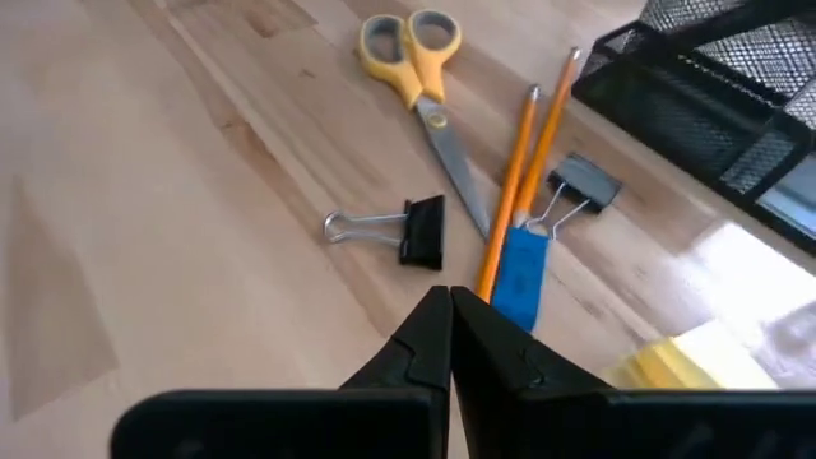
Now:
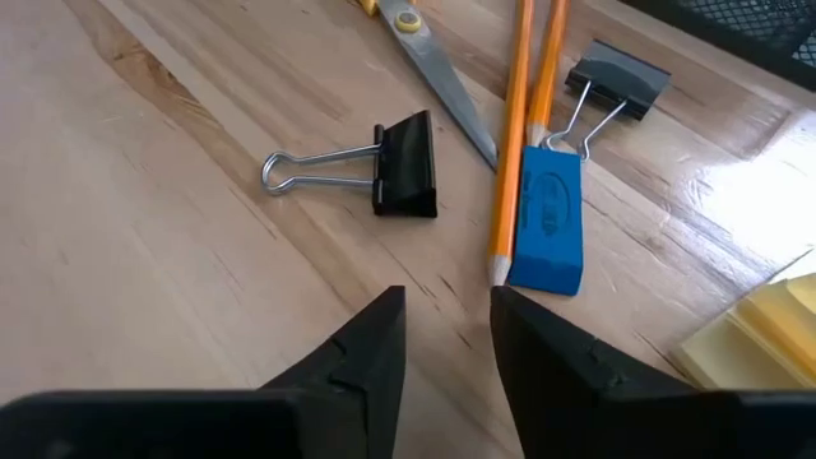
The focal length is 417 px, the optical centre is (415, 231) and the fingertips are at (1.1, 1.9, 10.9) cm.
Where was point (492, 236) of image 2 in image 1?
[476, 289]
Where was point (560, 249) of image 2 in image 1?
[523, 303]
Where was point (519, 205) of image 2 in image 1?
[499, 268]
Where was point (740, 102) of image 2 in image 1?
[677, 208]
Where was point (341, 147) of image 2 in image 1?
[380, 212]
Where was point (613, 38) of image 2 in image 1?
[589, 146]
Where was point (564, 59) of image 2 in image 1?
[549, 161]
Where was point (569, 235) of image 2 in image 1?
[531, 294]
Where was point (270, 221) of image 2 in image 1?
[329, 261]
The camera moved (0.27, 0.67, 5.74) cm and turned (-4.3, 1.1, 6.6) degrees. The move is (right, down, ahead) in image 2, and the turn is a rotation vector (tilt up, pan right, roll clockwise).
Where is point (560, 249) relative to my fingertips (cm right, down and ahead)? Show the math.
In image 1: (523, 303)
Lens distortion: small
Corrected for the turn = (523, 303) rotated by (4.3, -1.1, -6.6) degrees = (519, 259)
Shift in x = 519 - 560 = -41 px
Pixels from centre = 519 - 415 = 104 px
Depth = (focal length × move right - pixels from centre × move ahead) / shift = (417 × 0.27 - 104 × 5.74) / (-41) = (112.59 - 596.96) / (-41) = -484.37 / (-41) = 11.8 cm
Right of the camera = (x - centre x) × depth / focal length = (560 - 415) × 11.8 / 417 = 4.1 cm
Down from the camera = (y - centre y) × depth / focal length = (249 - 231) × 11.8 / 417 = 0.5 cm
Offset = (right, down, depth) - fingertips = (4.1, 0.5, 11.8) - (1.1, 1.9, 10.9) = (3.0, -1.4, 0.9) cm
Would closing now pinch that exact spot? maybe
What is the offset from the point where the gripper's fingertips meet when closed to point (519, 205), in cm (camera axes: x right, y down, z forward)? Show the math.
In image 1: (499, 268)
Lens distortion: small
Corrected for the turn = (499, 268) rotated by (4.3, -1.1, -6.6) degrees = (492, 227)
Shift in x = 492 - 519 = -27 px
Pixels from centre = 492 - 415 = 77 px
Depth = (focal length × move right - pixels from centre × move ahead) / shift = (417 × 0.27 - 77 × 5.74) / (-27) = (112.59 - 441.98) / (-27) = -329.39 / (-27) = 12.2 cm
Right of the camera = (x - centre x) × depth / focal length = (519 - 415) × 12.2 / 417 = 3.0 cm
Down from the camera = (y - centre y) × depth / focal length = (205 - 231) × 12.2 / 417 = -0.8 cm
Offset = (right, down, depth) - fingertips = (3.0, -0.8, 12.2) - (1.1, 1.9, 10.9) = (1.9, -2.7, 1.3) cm
Would closing now pinch that exact spot? no
